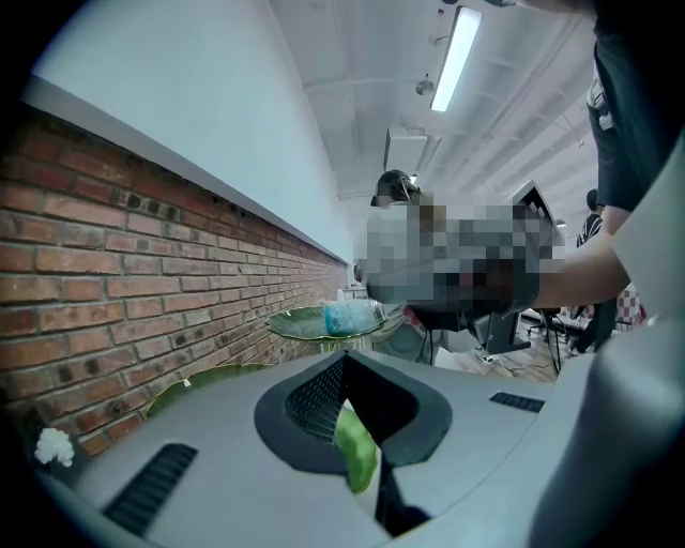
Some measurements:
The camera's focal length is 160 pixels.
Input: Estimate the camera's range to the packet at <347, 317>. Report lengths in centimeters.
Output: About 20.4 cm.
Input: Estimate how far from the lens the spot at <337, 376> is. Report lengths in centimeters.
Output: The depth is 8.8 cm.
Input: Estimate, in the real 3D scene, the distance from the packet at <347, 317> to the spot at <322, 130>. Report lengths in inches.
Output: They're about 103.6 in apart.
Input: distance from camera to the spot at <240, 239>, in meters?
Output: About 0.705 m.
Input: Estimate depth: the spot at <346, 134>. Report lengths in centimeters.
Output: Roughly 192.7 cm.
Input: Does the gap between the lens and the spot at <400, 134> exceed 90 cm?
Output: yep
